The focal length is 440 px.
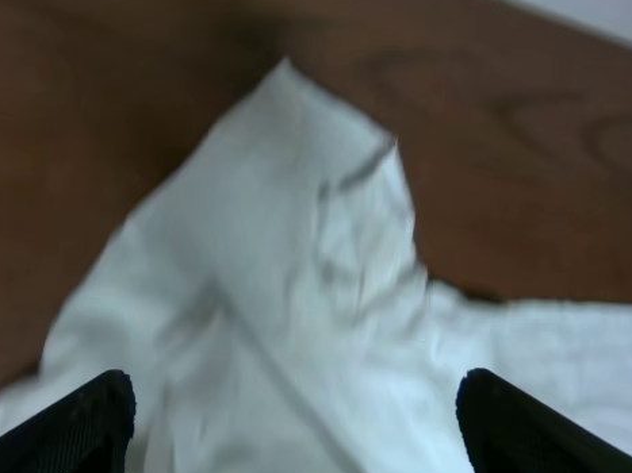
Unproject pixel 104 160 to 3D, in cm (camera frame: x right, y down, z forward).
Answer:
(-12.7, -4.6, 25.7)

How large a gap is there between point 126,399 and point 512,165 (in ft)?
1.119

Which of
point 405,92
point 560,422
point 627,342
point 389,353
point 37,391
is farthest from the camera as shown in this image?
point 627,342

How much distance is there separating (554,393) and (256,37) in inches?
13.33

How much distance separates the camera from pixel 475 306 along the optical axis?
32.5 centimetres

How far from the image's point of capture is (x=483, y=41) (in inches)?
14.41

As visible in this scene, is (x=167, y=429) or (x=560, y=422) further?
(x=167, y=429)

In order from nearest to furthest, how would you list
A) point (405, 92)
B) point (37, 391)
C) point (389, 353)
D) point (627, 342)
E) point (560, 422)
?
1. point (560, 422)
2. point (37, 391)
3. point (389, 353)
4. point (405, 92)
5. point (627, 342)

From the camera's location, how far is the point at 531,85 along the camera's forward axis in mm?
374

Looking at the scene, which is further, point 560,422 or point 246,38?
point 246,38

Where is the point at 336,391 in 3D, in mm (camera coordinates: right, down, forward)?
(13, 99, 281)

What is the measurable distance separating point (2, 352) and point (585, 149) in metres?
0.449

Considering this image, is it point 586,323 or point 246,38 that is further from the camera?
point 586,323

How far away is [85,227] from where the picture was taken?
0.249 meters

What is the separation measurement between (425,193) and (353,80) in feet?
0.321

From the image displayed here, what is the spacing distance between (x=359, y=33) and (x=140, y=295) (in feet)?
0.795

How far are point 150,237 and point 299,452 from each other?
16.0 centimetres

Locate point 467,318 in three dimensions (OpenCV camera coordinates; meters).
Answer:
(0.109, 0.059, 0.321)

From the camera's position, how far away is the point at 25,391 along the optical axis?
0.227 m

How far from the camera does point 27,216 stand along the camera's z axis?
24.0cm

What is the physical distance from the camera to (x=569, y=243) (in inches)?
14.24

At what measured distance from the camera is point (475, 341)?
0.319 m

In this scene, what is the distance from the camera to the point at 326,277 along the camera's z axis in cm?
29.2
